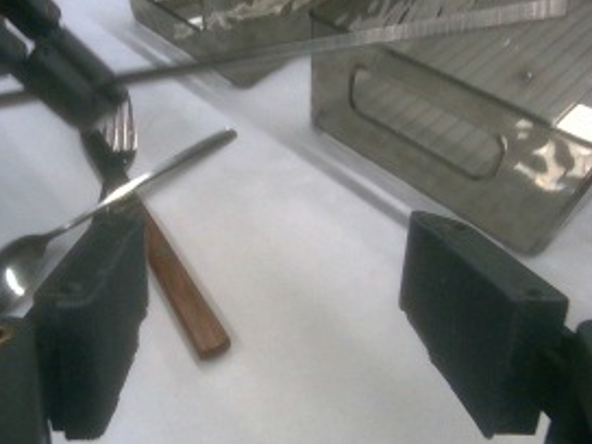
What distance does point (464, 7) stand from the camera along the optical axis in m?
0.380

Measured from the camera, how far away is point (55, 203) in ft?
0.884

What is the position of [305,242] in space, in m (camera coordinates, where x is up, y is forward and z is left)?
(-0.011, 0.254, -0.004)

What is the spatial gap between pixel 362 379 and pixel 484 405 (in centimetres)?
13.5

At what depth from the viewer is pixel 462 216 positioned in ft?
0.850

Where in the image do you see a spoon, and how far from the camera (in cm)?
[1,277], 22.7 cm

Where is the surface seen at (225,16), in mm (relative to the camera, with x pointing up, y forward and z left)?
(129, 290, 44)

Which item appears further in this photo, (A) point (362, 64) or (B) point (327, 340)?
(A) point (362, 64)

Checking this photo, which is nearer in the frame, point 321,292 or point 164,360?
point 164,360

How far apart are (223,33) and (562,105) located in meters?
0.217

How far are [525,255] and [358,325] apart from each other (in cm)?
9.3

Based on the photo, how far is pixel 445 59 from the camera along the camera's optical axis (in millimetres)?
346

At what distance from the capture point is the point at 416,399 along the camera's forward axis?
0.207 m

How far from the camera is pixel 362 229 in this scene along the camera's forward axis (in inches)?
10.20

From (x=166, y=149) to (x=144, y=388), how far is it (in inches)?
6.01

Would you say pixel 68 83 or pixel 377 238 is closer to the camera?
pixel 68 83

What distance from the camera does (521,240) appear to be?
243mm

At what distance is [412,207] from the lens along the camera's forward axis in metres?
0.268
